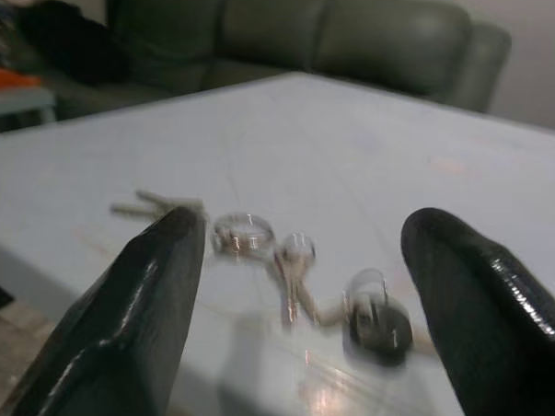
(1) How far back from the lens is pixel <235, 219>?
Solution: 28.8 cm
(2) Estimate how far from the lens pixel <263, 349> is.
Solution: 19.4 cm
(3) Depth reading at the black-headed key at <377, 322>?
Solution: 21.3 cm
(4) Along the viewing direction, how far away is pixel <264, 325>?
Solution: 20.6 cm
